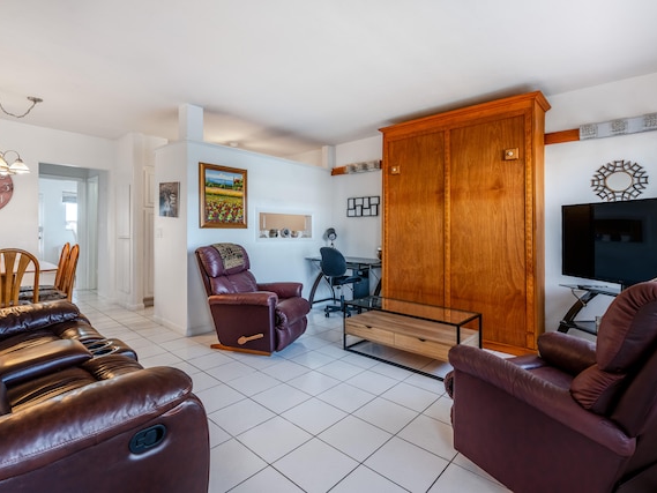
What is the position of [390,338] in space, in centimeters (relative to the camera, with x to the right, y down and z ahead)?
(55, 82, 302)

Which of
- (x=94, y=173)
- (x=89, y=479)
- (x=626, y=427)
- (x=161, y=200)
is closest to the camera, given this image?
(x=89, y=479)

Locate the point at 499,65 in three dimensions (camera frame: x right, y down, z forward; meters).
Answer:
(1.46, -1.56, 2.93)

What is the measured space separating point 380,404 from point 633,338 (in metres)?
1.59

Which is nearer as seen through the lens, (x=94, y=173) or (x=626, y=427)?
(x=626, y=427)

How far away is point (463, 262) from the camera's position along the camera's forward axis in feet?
12.1

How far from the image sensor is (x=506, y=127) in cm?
343

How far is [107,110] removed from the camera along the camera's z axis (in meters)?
3.91

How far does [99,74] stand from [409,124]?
322cm

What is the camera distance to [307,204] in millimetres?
5267

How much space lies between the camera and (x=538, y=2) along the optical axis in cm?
215

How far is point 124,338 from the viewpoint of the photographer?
367cm

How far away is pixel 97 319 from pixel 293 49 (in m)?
4.21

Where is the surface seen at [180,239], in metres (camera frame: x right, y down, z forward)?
(-1.71, -0.08, 3.86)

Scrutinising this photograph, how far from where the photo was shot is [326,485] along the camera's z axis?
1590 millimetres

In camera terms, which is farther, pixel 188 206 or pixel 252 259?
pixel 252 259

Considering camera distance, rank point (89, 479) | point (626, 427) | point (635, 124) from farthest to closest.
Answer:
point (635, 124) > point (626, 427) > point (89, 479)

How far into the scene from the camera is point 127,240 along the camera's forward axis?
16.7 ft

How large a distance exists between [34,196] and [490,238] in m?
5.81

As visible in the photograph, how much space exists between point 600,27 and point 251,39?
249cm

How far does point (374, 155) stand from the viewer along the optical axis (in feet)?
17.0

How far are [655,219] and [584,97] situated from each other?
150 centimetres

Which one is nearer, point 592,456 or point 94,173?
point 592,456
